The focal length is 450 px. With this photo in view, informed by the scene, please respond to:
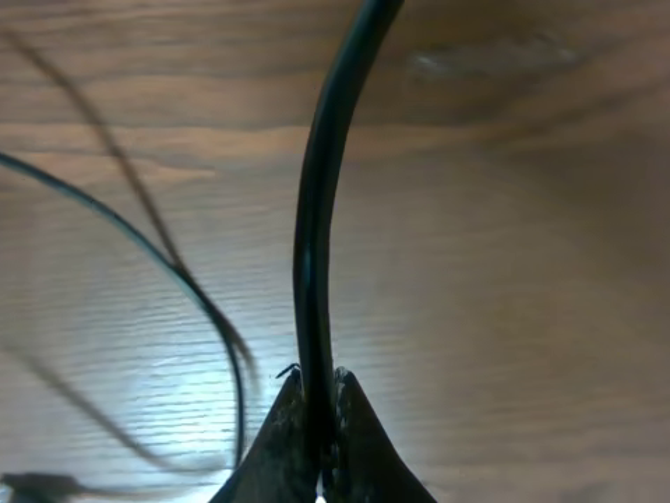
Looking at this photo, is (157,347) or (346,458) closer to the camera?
(346,458)

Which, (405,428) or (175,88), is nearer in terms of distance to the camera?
(175,88)

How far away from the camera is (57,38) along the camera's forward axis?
210 millimetres

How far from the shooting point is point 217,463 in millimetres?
232

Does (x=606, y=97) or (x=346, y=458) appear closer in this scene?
(x=346, y=458)

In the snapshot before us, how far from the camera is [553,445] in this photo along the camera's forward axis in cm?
24.2

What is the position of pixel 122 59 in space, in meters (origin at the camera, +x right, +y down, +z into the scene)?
(-0.103, -0.093, 0.213)

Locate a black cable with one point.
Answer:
[316, 210]

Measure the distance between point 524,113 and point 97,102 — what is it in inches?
8.25

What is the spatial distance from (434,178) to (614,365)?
0.14m

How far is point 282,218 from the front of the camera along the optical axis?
22.4 centimetres

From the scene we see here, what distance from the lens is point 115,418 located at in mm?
226

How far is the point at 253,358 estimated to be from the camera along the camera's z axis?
0.23 meters

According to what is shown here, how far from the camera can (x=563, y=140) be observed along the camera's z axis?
22.9 cm

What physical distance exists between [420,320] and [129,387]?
0.15 m

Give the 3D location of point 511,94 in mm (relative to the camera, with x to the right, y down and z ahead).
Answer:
(86, -77, 226)

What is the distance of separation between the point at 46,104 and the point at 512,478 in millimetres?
304

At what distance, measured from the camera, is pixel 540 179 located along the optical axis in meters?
0.23
